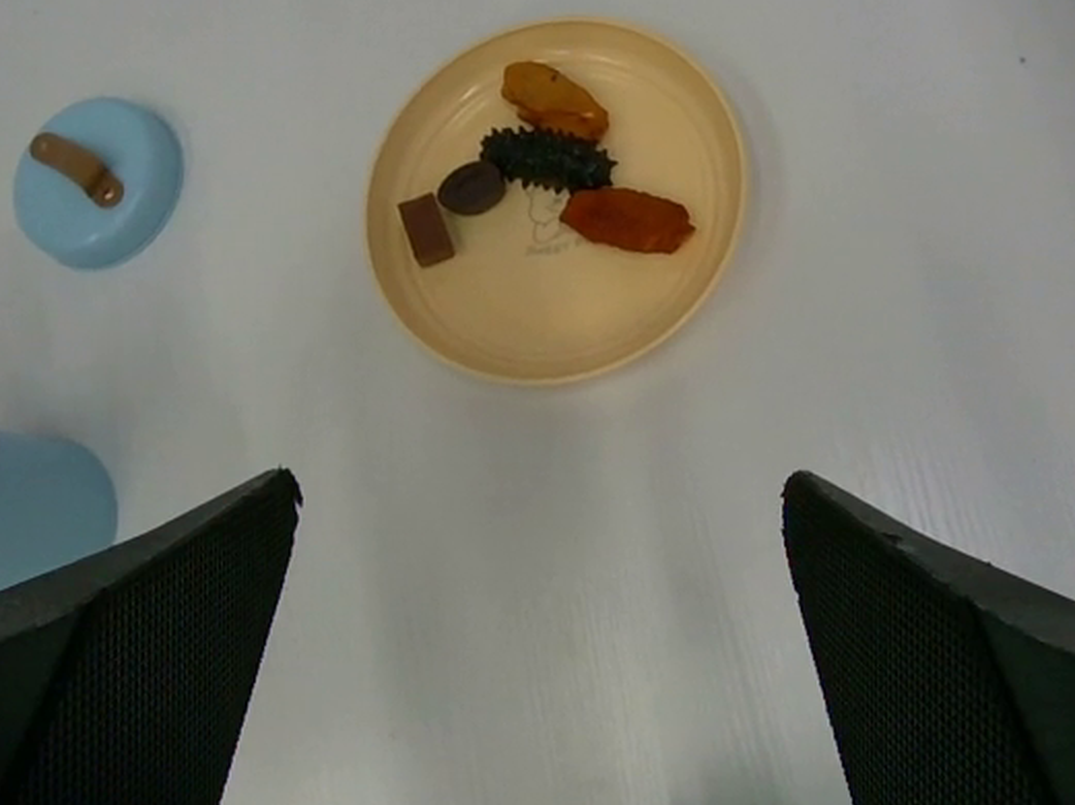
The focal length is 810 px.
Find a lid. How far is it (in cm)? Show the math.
Position in the image: (95, 186)
Endpoints: (47, 250), (151, 112)
Apparent span = √((151 − 47)² + (250 − 112)²) = 173 px
Physical span ≈ 10.6 cm
Distance = focal length × physical span ÷ apparent span = 810 × 10.6 ÷ 173 = 49.6 cm
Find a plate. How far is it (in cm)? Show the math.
Position in the image: (533, 302)
Endpoints: (368, 201), (743, 201)
Apparent span = 743 − 368 = 375 px
Physical span ≈ 19.8 cm
Distance = focal length × physical span ÷ apparent span = 810 × 19.8 ÷ 375 = 42.8 cm
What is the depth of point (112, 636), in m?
0.089
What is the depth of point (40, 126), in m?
0.539
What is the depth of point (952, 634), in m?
0.086
